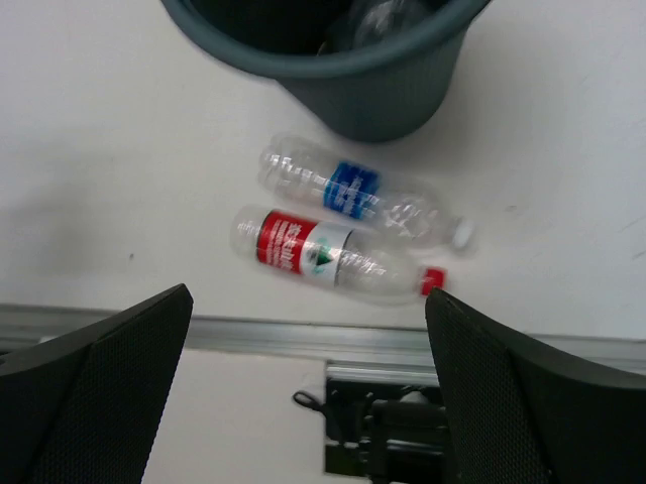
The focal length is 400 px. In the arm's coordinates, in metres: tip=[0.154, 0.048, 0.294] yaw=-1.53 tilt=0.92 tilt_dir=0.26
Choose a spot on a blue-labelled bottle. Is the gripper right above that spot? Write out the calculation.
Blue-labelled bottle: at (301, 171)
Where the gripper would land: (387, 264)
Offset right in the picture: about -0.087 m
Offset up in the picture: about 0.094 m
Picture right, in the arm's axes = (cos(yaw), sin(yaw)) = (cos(-1.53), sin(-1.53)) = (0.041, -0.999)
Picture up, in the arm's axes = (-sin(yaw), cos(yaw)) = (0.999, 0.041)
Move = offset right * picture right + offset up * picture up = -0.087 * (0.041, -0.999) + 0.094 * (0.999, 0.041) = (0.090, 0.091) m
Target = tip + move = (0.154, 0.048) + (0.090, 0.091) = (0.244, 0.139) m
Distance to move = sqrt(0.090^2 + 0.091^2) = 0.128 m
Lined up (within 0.02 m)? 0.128 >= 0.02, so no
